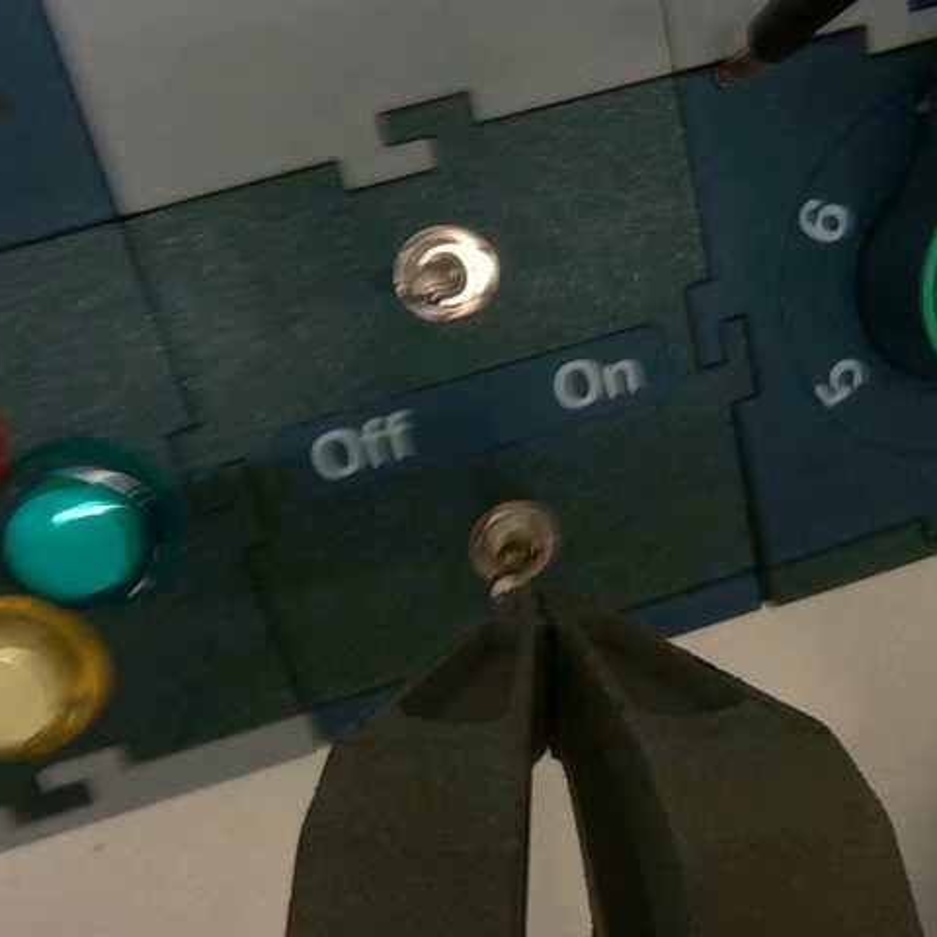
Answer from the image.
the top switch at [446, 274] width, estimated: 0.7 inches
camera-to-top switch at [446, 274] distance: 5.9 inches
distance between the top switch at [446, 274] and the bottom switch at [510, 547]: 2.1 inches
